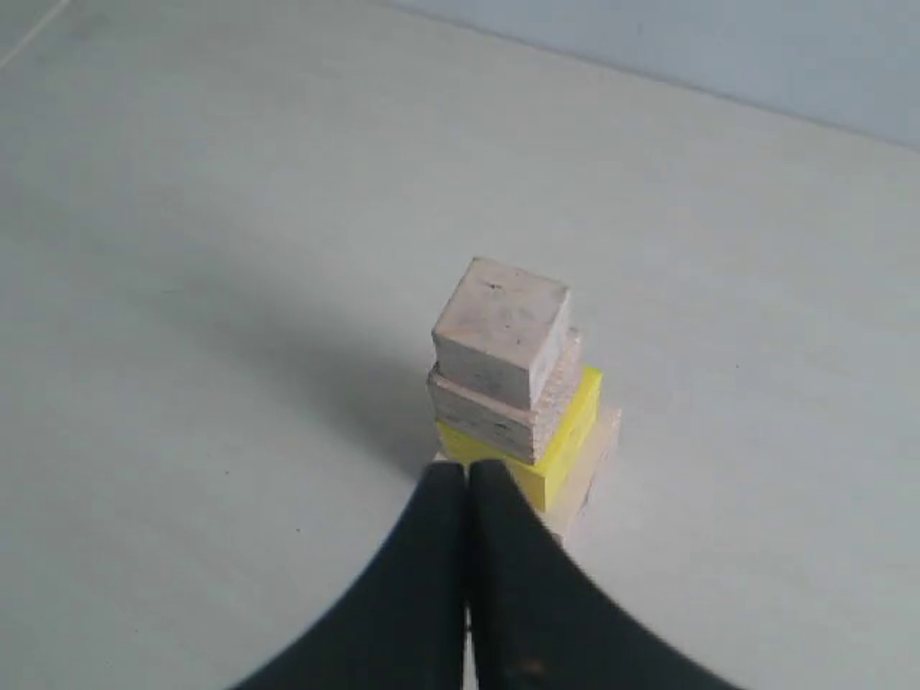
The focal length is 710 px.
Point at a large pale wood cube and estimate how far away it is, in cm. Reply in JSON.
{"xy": [499, 331], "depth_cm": 26.1}
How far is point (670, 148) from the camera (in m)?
0.586
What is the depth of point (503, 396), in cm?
28.2
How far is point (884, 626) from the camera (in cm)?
39.5
